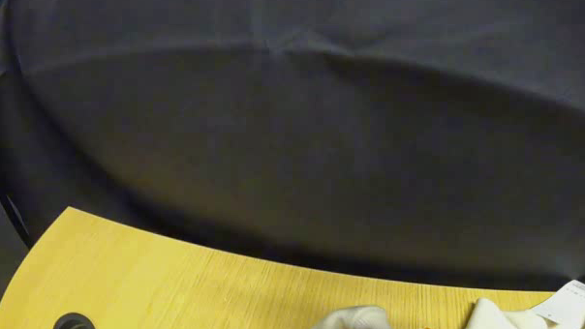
please estimate depth for the surface at (299, 185)
Spell it out.
twenty-two centimetres
The surface at (236, 153) — depth? Spell it out.
twenty-three centimetres
Straight-line distance, the surface at (241, 205) to the surface at (299, 185)? Spell it out.
six centimetres
